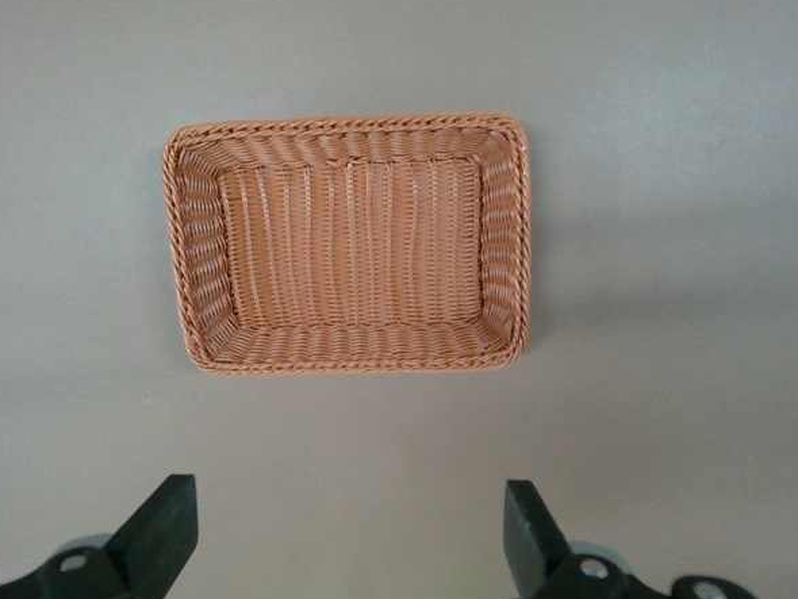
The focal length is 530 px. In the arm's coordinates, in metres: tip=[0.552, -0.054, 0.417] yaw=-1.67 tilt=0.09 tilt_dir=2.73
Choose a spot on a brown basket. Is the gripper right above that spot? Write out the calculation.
Brown basket: pixel (350, 348)
Spot straight below the gripper: (385, 301)
Error right in the image ≈ -0.036 m
Error up in the image ≈ -0.045 m
Image right, in the arm's axes = (cos(yaw), sin(yaw)) = (cos(-1.67), sin(-1.67)) = (-0.099, -0.995)
Image up, in the arm's axes = (-sin(yaw), cos(yaw)) = (0.995, -0.099)
Move = error right × image right + error up × image up = -0.036 × (-0.099, -0.995) + (-0.045) × (0.995, -0.099) = (-0.041, 0.040) m
New position = tip + move = (0.552, -0.054) + (-0.041, 0.040) = (0.511, -0.014) m
Length of the move = √((-0.041)² + 0.040²) = 0.057 m
Lined up (within 0.02 m)? 0.057 ≥ 0.02, so no
